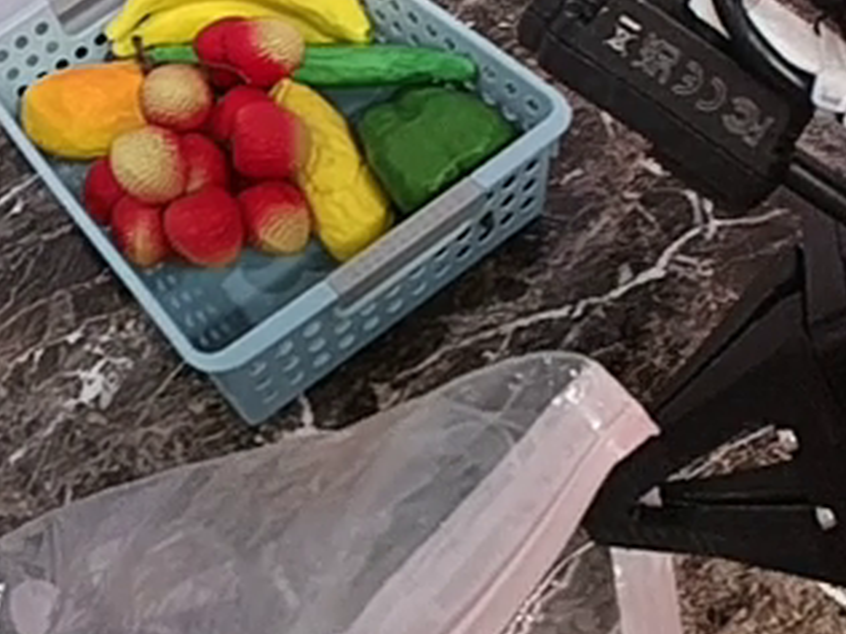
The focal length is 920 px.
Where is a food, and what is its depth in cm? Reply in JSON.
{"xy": [349, 201], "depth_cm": 43.9}
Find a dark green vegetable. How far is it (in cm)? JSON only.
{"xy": [424, 140], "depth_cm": 42.0}
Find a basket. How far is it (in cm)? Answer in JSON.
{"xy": [282, 349], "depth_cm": 39.8}
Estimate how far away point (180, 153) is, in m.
0.41
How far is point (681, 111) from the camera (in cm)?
13.9
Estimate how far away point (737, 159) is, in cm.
13.9
